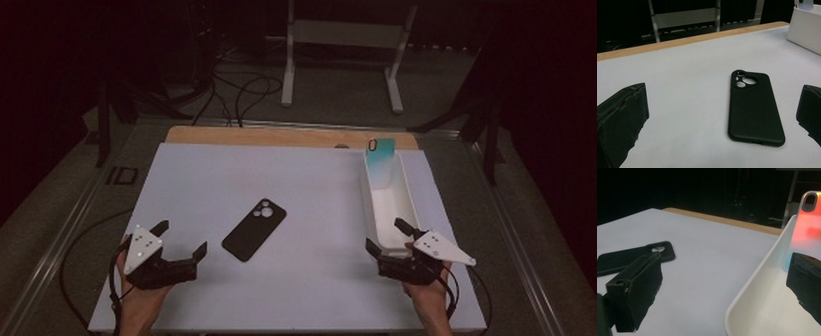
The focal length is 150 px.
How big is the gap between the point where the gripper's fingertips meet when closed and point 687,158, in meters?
0.12

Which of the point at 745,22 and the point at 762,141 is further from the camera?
the point at 745,22

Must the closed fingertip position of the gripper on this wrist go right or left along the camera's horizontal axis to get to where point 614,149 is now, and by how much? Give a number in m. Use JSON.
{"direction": "left", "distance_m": 0.048}

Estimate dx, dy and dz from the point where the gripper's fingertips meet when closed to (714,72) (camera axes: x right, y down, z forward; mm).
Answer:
(2, -33, 225)

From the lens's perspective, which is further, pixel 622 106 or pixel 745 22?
pixel 745 22

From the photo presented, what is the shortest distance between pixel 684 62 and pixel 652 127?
188 mm

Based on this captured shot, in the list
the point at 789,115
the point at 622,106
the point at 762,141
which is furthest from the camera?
the point at 789,115

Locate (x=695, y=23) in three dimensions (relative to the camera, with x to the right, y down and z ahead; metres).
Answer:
(-0.164, -0.727, 1.822)

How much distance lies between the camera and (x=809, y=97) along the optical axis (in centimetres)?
8.1

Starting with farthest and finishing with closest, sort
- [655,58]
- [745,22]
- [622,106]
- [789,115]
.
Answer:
1. [745,22]
2. [655,58]
3. [789,115]
4. [622,106]

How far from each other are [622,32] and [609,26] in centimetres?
14.1

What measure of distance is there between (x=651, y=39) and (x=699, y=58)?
1.71 m

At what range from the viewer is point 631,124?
73 millimetres

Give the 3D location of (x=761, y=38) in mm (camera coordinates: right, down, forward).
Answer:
(171, -146, 491)

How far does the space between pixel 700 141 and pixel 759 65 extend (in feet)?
0.78

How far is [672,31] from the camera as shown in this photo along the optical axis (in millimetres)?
2162

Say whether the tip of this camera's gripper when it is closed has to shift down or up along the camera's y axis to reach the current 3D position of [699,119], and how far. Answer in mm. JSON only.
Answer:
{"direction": "down", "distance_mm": 48}

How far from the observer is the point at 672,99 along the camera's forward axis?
26.9 cm

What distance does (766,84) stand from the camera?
0.947 ft

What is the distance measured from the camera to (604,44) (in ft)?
5.43

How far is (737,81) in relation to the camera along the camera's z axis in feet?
0.97

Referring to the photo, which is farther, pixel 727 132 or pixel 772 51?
pixel 772 51

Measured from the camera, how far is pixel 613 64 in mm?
359

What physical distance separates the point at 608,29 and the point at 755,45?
177.3 cm

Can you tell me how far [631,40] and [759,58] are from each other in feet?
5.44

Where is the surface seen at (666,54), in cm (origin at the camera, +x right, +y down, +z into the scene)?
(-11.3, -7.9, 40.4)

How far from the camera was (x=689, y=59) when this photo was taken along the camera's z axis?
15.14 inches
